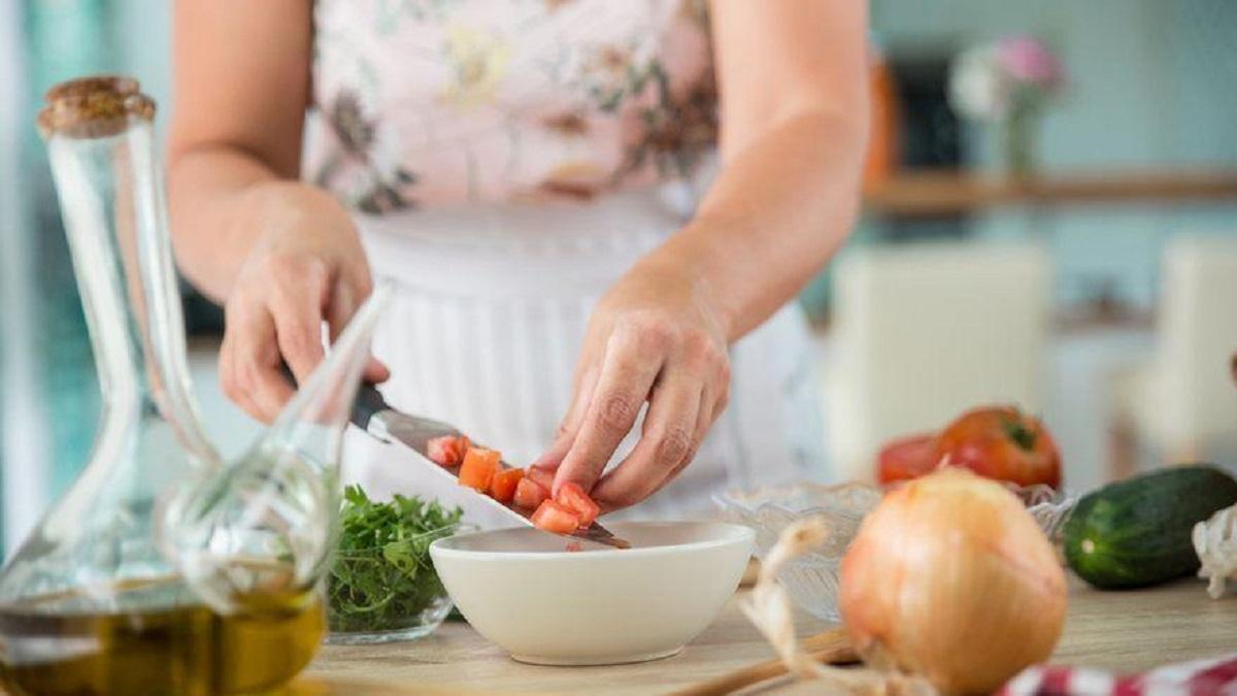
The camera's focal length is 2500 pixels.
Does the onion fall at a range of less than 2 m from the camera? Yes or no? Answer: yes
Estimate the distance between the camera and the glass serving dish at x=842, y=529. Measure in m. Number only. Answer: 1.23
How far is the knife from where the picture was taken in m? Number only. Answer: 1.25
